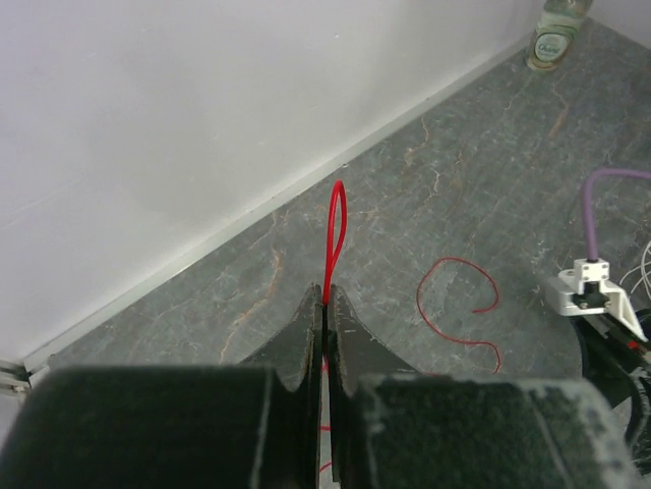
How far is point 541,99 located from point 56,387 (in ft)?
2.626

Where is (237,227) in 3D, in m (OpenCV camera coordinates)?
(-0.145, -0.027, 0.615)

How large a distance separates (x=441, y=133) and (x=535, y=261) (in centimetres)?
25.8

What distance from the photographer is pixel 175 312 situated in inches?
22.05

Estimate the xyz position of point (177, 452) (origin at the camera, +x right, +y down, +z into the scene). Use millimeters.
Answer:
(-12, 16, 30)

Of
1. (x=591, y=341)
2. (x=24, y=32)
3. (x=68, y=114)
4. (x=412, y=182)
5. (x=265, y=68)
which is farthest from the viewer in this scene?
(x=412, y=182)

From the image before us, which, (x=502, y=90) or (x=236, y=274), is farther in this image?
(x=502, y=90)

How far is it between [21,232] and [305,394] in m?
0.511

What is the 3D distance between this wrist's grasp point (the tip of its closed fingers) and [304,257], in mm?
434

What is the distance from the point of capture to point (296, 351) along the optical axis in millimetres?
87

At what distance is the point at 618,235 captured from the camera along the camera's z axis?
55.6 cm

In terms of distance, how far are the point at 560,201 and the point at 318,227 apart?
1.190ft

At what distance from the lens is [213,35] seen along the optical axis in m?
0.404

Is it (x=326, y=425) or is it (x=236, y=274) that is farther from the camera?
(x=236, y=274)

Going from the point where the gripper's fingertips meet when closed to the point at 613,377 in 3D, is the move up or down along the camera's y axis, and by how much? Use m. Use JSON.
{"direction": "down", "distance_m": 0.113}

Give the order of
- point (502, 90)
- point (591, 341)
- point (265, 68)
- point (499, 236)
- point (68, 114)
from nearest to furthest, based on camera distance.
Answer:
1. point (68, 114)
2. point (591, 341)
3. point (265, 68)
4. point (499, 236)
5. point (502, 90)

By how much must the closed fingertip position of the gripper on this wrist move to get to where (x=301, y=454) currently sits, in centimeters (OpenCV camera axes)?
(-0.2, 1.2, -9.0)

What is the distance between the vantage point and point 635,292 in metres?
0.514

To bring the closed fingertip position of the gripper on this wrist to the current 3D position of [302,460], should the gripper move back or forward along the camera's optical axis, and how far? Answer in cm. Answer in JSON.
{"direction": "back", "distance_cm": 8.7}

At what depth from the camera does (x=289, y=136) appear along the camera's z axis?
57.7 centimetres

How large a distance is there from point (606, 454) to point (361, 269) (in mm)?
537

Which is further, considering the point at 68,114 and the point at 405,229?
the point at 405,229

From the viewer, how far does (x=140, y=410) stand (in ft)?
0.104

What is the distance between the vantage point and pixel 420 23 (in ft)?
1.894

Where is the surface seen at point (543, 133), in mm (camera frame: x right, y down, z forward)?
(347, -182, 648)

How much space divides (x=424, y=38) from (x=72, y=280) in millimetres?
609

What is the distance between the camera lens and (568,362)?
486 mm
